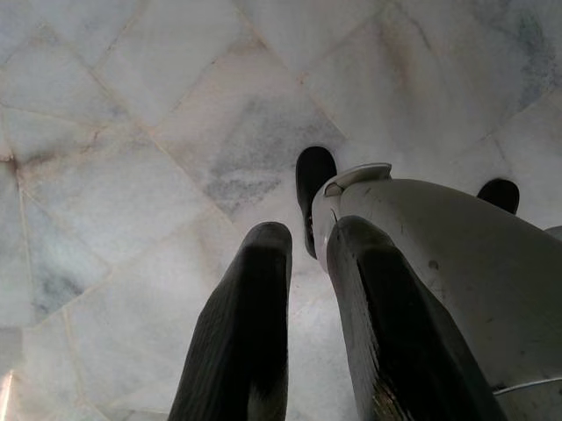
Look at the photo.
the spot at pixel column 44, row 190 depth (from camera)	65 centimetres.
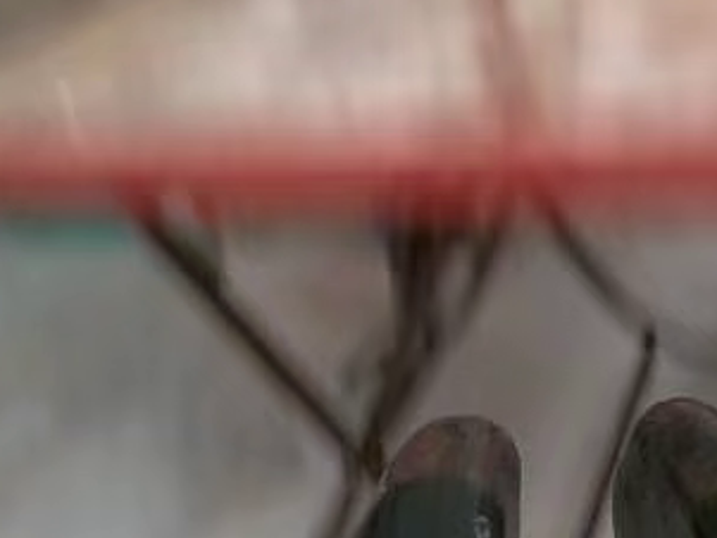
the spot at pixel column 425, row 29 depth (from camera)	27 centimetres.
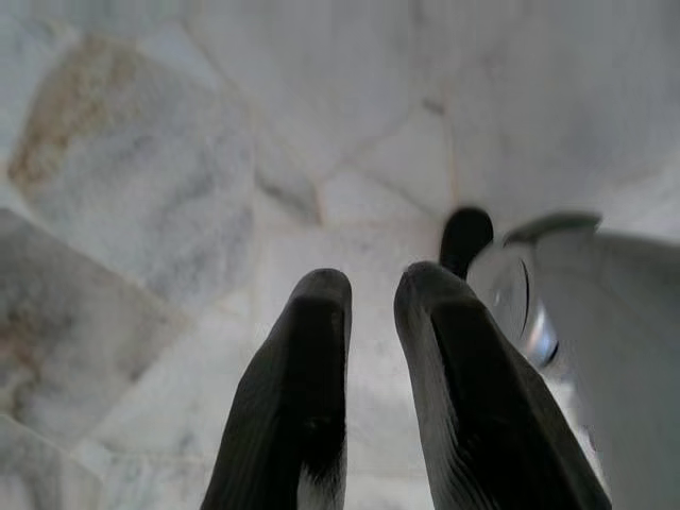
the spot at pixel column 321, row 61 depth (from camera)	63 centimetres.
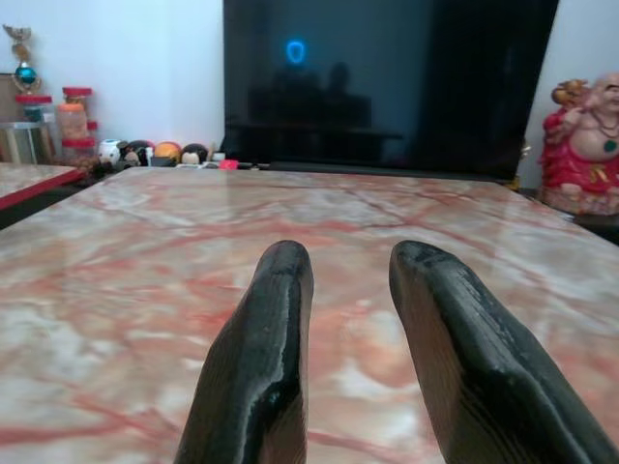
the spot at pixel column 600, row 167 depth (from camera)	126 centimetres.
